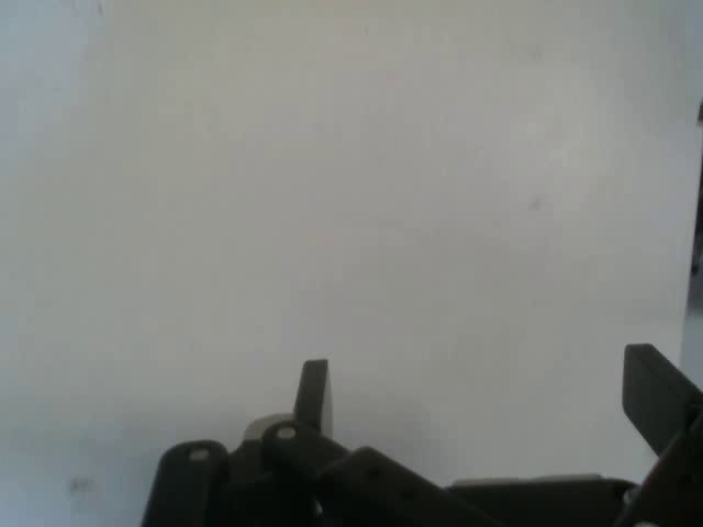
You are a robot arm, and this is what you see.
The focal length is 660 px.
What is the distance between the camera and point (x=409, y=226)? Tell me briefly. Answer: Estimated at 35.4 cm.
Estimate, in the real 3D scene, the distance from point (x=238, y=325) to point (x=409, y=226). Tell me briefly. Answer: Somewhere around 10.5 cm.
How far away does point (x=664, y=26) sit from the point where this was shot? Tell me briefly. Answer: Around 35.3 cm.
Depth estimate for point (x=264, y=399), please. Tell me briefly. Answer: Point (x=264, y=399) sits about 35.4 cm away.
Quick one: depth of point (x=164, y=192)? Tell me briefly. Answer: I'd say 35.5 cm.
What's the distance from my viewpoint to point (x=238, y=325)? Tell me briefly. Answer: It's roughly 35.5 cm from the lens.
